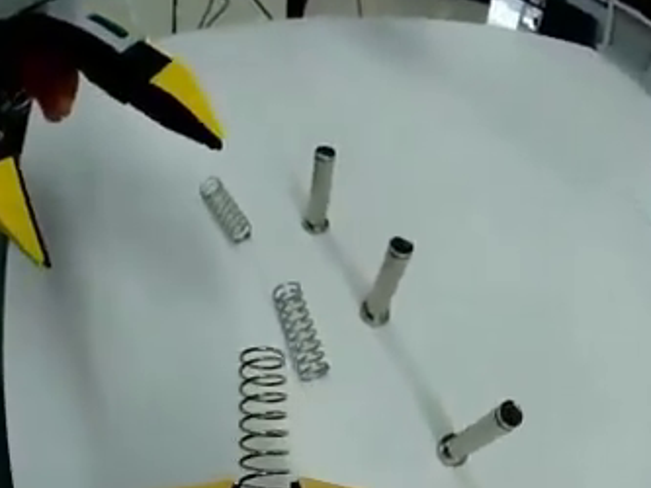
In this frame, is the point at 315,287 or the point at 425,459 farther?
the point at 315,287

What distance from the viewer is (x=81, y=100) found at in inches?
14.24

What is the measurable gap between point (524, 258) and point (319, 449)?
0.651 feet

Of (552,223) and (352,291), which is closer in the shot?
(352,291)

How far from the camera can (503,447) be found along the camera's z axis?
0.598 ft

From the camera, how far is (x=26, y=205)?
0.130 metres

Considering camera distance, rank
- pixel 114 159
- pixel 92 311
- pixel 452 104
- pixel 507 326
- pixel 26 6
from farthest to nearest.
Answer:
pixel 452 104
pixel 114 159
pixel 507 326
pixel 92 311
pixel 26 6

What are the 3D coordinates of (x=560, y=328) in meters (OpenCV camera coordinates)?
(0.157, 0.048, 0.239)

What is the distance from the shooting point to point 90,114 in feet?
1.122

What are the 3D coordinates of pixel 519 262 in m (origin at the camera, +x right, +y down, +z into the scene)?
(0.138, 0.009, 0.272)

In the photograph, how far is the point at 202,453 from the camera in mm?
163

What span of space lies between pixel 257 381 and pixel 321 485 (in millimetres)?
95

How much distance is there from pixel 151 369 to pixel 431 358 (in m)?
0.147

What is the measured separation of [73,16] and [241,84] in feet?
0.785

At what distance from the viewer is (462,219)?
29.1 cm

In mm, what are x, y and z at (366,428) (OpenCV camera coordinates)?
(22, 86, 182)

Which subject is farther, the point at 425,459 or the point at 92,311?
the point at 92,311

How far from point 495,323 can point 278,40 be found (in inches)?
16.77

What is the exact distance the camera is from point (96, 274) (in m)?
0.221

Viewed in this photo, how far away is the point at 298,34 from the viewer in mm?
507

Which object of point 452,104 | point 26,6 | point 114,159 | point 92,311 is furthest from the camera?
point 452,104

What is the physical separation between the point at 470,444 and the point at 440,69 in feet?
1.493

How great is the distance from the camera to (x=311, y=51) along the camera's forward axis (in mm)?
466
